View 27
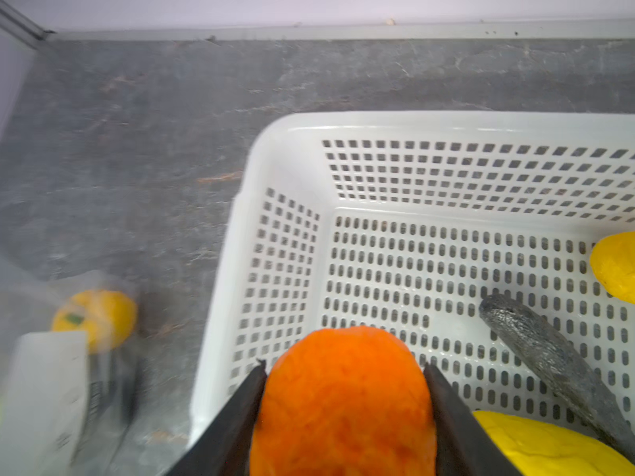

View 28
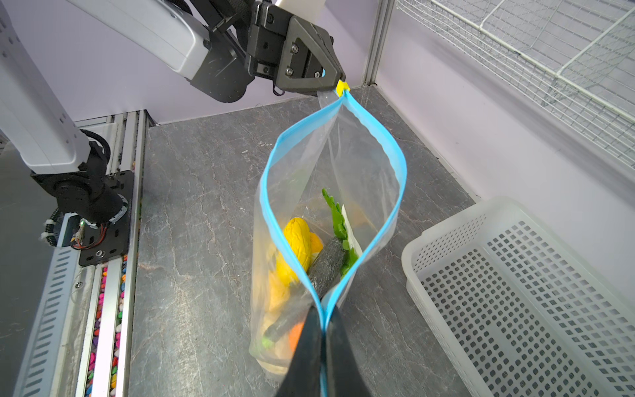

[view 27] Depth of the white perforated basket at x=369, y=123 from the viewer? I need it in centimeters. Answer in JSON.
{"estimate_cm": 18.1}
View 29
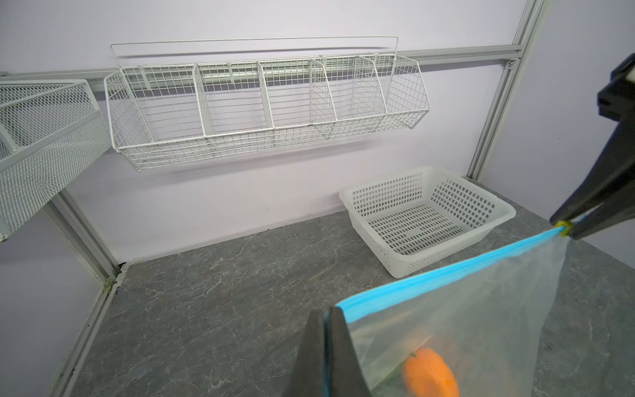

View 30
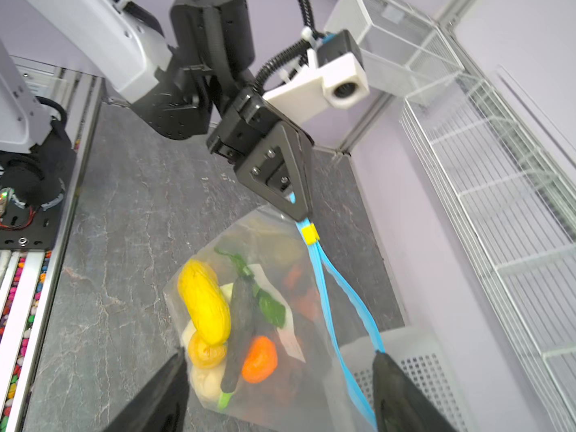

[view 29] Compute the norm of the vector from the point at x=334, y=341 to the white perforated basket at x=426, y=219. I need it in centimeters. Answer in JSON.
{"estimate_cm": 64.4}
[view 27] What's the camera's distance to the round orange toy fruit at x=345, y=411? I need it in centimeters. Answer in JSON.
{"estimate_cm": 7.0}
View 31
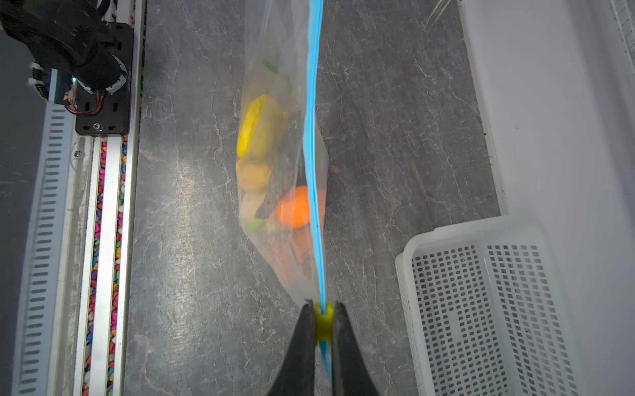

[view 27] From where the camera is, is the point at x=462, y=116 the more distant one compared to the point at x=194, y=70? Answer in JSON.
{"estimate": false}
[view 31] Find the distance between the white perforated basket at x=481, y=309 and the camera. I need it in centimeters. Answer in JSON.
{"estimate_cm": 43.2}
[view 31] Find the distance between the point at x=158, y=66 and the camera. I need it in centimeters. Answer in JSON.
{"estimate_cm": 40.9}
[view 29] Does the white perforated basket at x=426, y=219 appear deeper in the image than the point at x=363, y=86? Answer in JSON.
{"estimate": true}
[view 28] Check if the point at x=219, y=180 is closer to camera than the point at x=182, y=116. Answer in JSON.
{"estimate": true}
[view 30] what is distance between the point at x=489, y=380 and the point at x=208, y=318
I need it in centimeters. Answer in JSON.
{"estimate_cm": 57.3}
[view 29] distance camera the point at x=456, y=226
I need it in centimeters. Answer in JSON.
{"estimate_cm": 62.6}
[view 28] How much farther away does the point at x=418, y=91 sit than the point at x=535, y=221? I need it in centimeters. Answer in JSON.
{"estimate_cm": 27.1}
